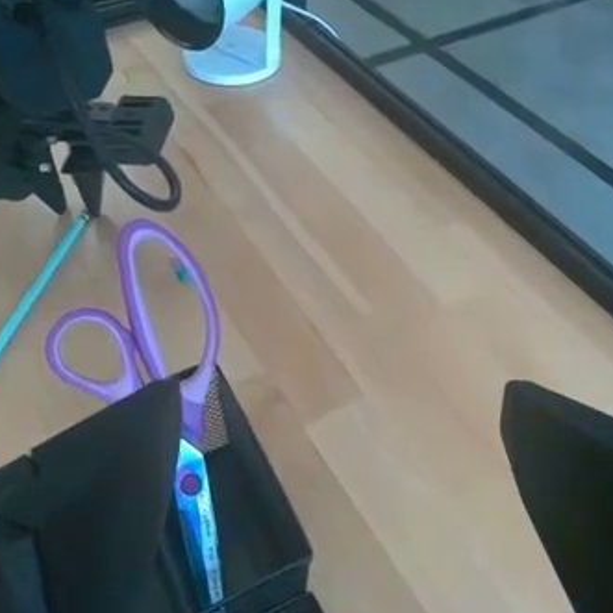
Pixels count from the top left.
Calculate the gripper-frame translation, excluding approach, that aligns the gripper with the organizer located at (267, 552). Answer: The move is 24mm left and 138mm down.
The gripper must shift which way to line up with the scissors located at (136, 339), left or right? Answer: Hmm, left.
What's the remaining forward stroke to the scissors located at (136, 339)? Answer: Looks like 146mm.
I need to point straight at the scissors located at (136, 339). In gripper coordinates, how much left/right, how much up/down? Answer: You'd move 82mm left and 49mm down.
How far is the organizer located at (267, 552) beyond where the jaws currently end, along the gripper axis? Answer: About 115mm, forward only.
